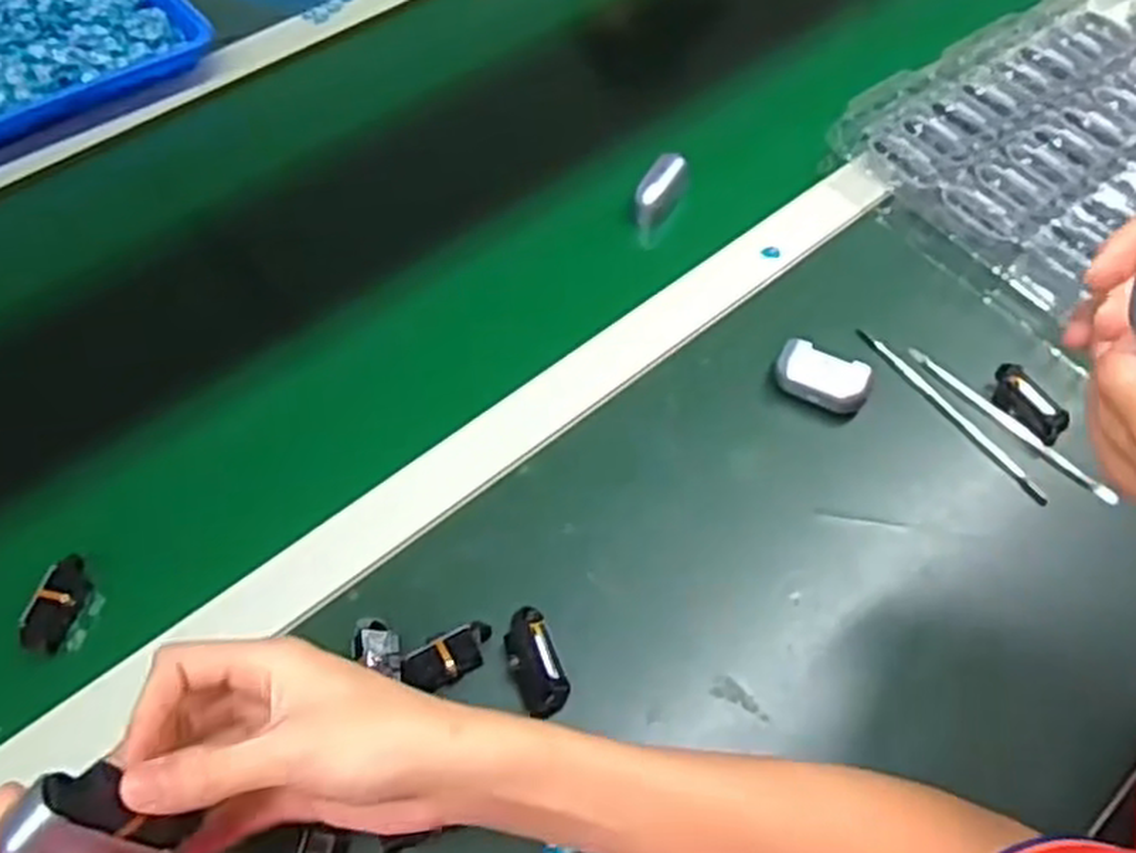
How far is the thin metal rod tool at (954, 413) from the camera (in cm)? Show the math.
Edges: (861, 330), (1048, 502)
Physical size across the view: about 16.1 cm
Apparent size = sqrt((1048 - 861)^2 + (502 - 330)^2) = 254 px
Focal length: about 930 px
Depth = focal length * physical size / apparent size = 930 * 16.1 / 254 = 58.9 cm
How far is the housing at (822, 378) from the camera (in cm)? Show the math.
Edges: (775, 360), (868, 396)
Physical size across the view: about 6.3 cm
Apparent size = sqrt((868 - 775)^2 + (396 - 360)^2) = 100 px
Depth = focal length * physical size / apparent size = 930 * 6.3 / 100 = 58.6 cm
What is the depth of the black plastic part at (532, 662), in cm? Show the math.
Edges: (514, 613), (553, 715)
Physical size across the view: about 5.7 cm
Apparent size = sqrt((553 - 514)^2 + (715 - 613)^2) = 109 px
Depth = focal length * physical size / apparent size = 930 * 5.7 / 109 = 48.6 cm
